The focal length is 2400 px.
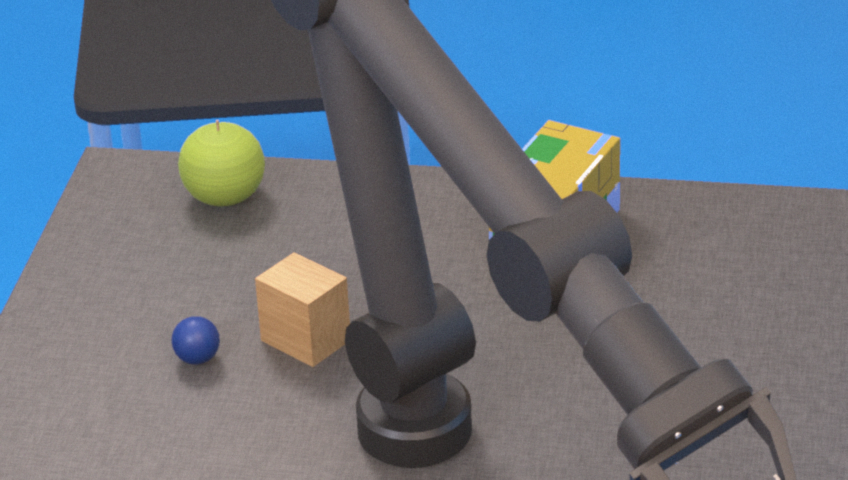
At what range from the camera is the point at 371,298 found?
1.814 meters

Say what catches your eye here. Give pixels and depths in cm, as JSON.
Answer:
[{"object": "block", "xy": [303, 309], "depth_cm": 194.7}]

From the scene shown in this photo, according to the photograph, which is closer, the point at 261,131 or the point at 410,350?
the point at 410,350

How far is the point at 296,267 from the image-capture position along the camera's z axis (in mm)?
1983

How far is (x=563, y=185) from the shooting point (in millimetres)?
2045

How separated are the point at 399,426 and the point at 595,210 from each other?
28.6 cm

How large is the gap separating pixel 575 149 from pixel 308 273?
276 millimetres

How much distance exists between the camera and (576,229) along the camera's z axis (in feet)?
5.411

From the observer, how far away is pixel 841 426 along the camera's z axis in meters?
1.887

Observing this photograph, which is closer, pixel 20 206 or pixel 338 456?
pixel 338 456

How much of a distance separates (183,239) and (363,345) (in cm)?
35.9

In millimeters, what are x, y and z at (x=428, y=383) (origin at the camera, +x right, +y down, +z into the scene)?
(3, 110, 1842)

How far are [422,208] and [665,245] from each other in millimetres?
224

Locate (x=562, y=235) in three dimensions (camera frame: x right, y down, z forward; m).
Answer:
(0.095, -0.003, 1.643)

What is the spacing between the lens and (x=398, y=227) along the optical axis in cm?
178.3

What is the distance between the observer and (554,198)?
1.667 metres

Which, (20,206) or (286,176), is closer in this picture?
(286,176)

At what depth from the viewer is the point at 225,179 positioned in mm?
2134
